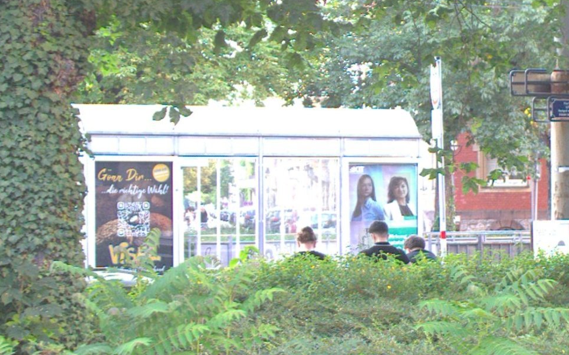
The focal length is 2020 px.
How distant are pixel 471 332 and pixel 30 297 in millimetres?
3201

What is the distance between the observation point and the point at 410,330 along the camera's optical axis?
541 inches

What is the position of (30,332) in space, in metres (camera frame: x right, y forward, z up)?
(-1.68, 13.40, -1.02)

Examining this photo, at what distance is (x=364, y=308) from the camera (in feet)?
47.6

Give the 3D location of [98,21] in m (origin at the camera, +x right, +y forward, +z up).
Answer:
(-1.30, 14.24, 1.09)

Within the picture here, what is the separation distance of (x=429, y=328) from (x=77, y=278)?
2.44 metres

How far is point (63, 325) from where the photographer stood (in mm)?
13524

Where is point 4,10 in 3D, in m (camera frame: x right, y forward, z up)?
(-2.05, 14.90, 1.21)

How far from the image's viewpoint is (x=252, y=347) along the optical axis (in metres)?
11.9

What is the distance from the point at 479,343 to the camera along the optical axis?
13.3m

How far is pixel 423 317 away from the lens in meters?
14.4

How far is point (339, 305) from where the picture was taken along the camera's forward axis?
50.9 ft

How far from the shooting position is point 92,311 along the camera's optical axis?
45.6 feet

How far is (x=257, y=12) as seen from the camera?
15883mm
